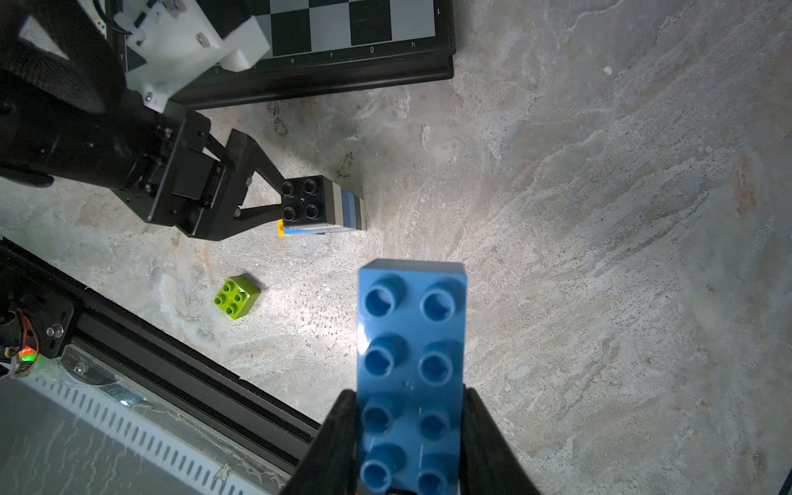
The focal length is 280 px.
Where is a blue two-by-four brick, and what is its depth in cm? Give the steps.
Position in the image: (411, 294)
Opposite edges: (357, 375), (462, 379)
Size in the image = sqrt((462 - 357)^2 + (379 - 375)^2) = 105 px
True size: about 2.8 cm
Depth = focal length * true size / size in the image = 280 * 2.8 / 105 = 7.5 cm
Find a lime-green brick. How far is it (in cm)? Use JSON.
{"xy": [237, 294], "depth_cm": 30.1}
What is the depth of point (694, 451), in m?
0.30
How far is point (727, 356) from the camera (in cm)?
29.0
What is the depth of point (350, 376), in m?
0.31
